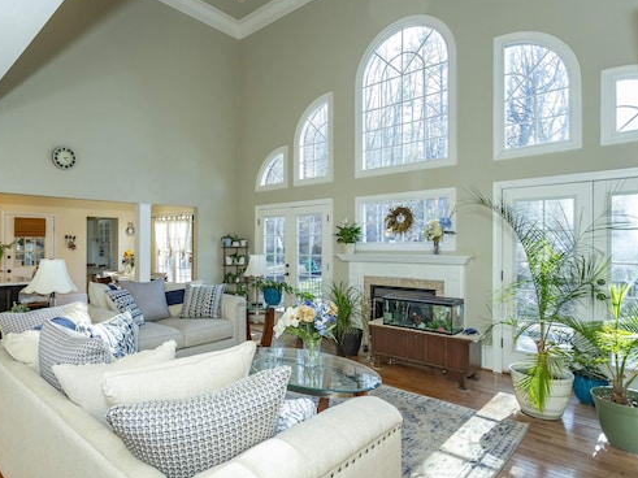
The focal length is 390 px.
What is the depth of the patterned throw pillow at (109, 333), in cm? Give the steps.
Edges: (77, 331), (132, 315)
Physical span ≈ 35.4 cm
Span in the image = √((132 - 77)² + (331 - 315)²) = 57 px
Distance = focal length · physical span / span in the image = 390 · 35.4 / 57 = 242.2 cm
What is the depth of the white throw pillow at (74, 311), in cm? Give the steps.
Edges: (61, 314), (89, 314)
Physical span ≈ 18.6 cm
Span in the image = 89 - 61 = 28 px
Distance = focal length · physical span / span in the image = 390 · 18.6 / 28 = 259.1 cm
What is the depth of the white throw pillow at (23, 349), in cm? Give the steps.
Edges: (34, 329), (34, 369)
Physical span ≈ 21.3 cm
Span in the image = 369 - 329 = 40 px
Distance = focal length · physical span / span in the image = 390 · 21.3 / 40 = 207.7 cm
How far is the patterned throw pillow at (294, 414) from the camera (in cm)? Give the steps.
Edges: (277, 420), (317, 401)
Physical span ≈ 18.1 cm
Span in the image = √((317 - 277)² + (420 - 401)²) = 44 px
Distance = focal length · physical span / span in the image = 390 · 18.1 / 44 = 160.4 cm
